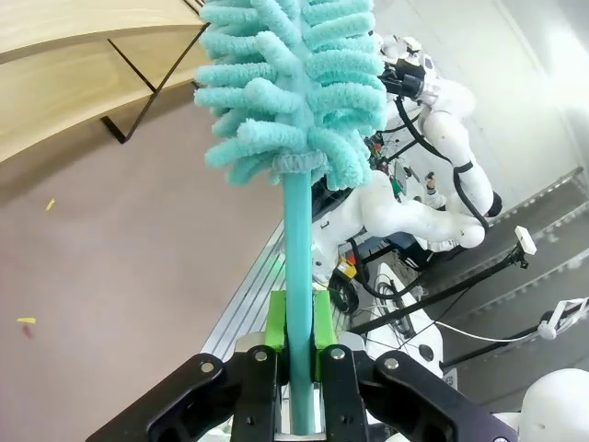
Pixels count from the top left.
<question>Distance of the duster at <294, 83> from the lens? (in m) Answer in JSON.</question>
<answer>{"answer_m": 0.106}</answer>
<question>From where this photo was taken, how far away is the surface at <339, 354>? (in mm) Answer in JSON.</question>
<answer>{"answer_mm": 104}</answer>
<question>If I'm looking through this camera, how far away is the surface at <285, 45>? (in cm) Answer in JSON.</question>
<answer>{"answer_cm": 10.4}</answer>
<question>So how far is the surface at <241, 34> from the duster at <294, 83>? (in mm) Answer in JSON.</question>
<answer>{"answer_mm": 30}</answer>
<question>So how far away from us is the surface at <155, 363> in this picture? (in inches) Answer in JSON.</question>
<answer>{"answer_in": 19.9}</answer>
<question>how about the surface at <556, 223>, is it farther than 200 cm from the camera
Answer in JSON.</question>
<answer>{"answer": true}</answer>
